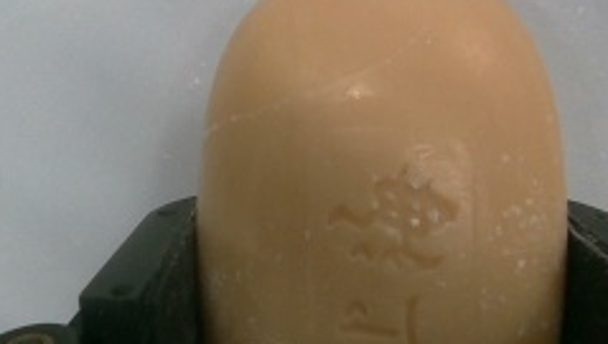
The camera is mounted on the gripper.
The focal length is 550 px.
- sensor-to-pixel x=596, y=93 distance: 9.6 centimeters.
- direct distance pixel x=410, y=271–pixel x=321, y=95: 2.5 centimeters.
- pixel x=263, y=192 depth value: 7.2 centimeters.
